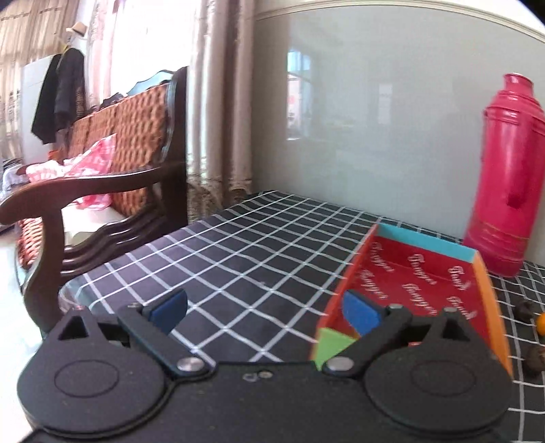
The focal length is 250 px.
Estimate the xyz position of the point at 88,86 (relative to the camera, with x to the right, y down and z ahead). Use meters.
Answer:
(-1.273, -1.033, 1.251)

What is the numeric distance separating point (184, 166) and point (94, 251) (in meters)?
0.355

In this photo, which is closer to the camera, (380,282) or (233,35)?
(380,282)

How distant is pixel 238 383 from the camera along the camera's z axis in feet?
0.175

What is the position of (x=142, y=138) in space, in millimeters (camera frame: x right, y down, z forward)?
(-415, -309, 735)

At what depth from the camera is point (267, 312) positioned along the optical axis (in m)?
0.252

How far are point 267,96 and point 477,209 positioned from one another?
57.5 centimetres

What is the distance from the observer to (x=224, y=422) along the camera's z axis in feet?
0.132

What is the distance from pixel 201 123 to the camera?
1.884 feet

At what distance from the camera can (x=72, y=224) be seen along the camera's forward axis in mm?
605

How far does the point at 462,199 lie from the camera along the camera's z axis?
1.366 ft

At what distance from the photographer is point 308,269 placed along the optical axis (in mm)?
330

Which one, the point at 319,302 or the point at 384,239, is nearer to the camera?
the point at 319,302

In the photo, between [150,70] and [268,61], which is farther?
[150,70]

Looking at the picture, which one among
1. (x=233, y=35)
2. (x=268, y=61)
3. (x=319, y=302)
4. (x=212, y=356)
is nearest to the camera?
(x=212, y=356)

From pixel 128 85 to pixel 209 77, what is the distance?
104.5cm

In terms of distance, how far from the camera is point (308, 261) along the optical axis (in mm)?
347

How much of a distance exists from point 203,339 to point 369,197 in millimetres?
482

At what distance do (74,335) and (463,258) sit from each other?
402mm

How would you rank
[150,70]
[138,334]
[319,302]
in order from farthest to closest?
[150,70]
[319,302]
[138,334]

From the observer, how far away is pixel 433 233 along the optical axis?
44.3cm

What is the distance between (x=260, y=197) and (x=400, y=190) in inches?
12.97

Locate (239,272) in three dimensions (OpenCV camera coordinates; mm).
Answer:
(-34, 53, 317)
